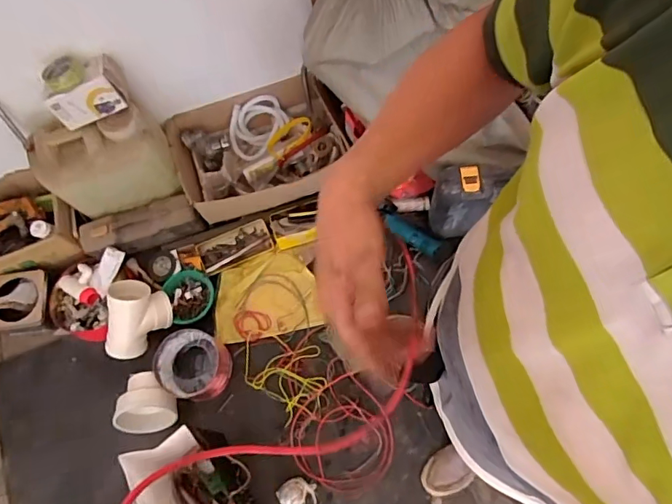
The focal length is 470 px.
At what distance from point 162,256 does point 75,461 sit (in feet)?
2.052

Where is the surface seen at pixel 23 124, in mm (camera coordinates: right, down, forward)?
(-910, -372, 1373)

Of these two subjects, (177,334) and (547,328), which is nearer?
(547,328)

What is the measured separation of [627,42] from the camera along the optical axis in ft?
0.745

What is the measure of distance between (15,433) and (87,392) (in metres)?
0.200

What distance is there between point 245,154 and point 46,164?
600 millimetres

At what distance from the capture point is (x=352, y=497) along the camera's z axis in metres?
1.304

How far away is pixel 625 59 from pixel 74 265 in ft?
5.461

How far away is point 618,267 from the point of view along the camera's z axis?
240 mm

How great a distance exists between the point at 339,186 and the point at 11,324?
59.37 inches

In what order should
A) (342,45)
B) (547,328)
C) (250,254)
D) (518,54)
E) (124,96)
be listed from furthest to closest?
(250,254), (124,96), (342,45), (518,54), (547,328)

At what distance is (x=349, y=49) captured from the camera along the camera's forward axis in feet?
3.675

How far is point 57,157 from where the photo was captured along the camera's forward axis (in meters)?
1.291

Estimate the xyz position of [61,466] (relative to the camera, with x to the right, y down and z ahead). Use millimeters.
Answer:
(-721, 563, 1237)

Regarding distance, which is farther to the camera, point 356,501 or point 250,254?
point 250,254

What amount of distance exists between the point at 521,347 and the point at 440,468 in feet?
3.714

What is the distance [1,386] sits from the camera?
133.1cm

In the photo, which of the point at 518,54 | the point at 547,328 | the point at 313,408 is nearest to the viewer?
the point at 547,328

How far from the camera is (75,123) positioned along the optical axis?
49.04 inches

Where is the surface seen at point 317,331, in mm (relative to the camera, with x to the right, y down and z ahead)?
(-58, 243, 1449)

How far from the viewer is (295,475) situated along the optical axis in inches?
51.55

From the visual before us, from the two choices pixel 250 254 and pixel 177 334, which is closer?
pixel 177 334

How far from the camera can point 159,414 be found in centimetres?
132.8
